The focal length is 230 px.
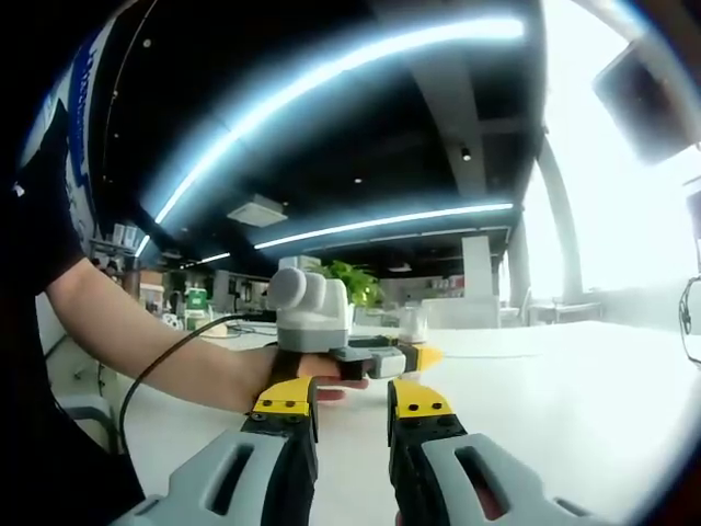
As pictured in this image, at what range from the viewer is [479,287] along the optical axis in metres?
4.639

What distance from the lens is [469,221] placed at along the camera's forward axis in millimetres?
4370

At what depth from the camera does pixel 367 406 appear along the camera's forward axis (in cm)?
25.5

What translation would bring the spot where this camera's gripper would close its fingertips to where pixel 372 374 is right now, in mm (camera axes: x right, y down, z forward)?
(-1, 42, 77)

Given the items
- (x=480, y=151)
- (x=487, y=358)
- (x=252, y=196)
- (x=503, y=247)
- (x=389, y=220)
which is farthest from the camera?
(x=503, y=247)

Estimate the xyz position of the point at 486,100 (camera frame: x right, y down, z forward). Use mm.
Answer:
(1339, -1825, 1715)

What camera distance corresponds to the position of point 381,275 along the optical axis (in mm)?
5677

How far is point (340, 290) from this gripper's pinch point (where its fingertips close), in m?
0.102

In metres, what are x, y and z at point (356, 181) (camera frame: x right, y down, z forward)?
(-0.075, -1.350, 3.334)

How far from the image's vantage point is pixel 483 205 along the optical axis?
364.4 centimetres

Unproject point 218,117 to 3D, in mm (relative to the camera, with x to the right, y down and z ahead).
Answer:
(-1632, -1748, 1848)

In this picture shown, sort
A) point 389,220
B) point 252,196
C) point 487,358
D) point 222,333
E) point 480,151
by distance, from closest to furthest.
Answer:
point 487,358 < point 222,333 < point 480,151 < point 252,196 < point 389,220

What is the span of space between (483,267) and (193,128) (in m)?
5.805

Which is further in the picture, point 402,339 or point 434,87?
point 434,87

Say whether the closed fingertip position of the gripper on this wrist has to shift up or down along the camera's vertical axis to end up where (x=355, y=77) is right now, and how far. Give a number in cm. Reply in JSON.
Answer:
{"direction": "up", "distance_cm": 191.0}

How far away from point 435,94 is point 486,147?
3.845 feet

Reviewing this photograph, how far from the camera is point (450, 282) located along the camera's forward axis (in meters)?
5.284

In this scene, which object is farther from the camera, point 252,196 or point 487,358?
point 252,196

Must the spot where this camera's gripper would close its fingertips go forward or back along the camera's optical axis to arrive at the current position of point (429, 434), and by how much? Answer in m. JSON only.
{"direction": "back", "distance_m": 0.068}

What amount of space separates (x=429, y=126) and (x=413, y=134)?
23.0 cm

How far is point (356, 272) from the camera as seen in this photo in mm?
981

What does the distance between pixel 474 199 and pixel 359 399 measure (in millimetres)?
4024

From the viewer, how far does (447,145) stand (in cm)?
239.3

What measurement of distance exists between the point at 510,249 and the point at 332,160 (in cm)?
431.9

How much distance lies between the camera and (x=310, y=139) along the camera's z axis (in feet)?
8.158

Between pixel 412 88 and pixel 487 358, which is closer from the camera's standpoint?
pixel 487 358

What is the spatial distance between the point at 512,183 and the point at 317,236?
158.26 inches
